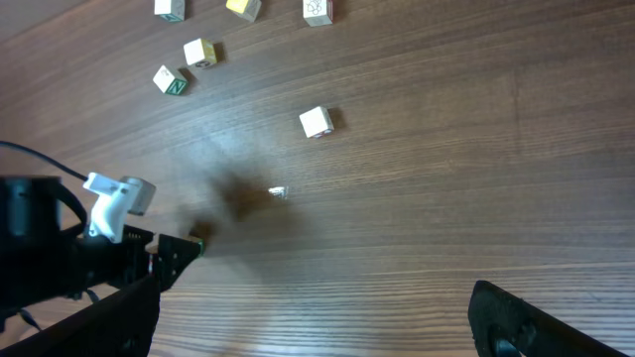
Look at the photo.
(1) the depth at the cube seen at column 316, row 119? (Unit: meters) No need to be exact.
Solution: Looks like 0.40 meters.
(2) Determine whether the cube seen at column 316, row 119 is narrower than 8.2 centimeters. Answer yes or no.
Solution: yes
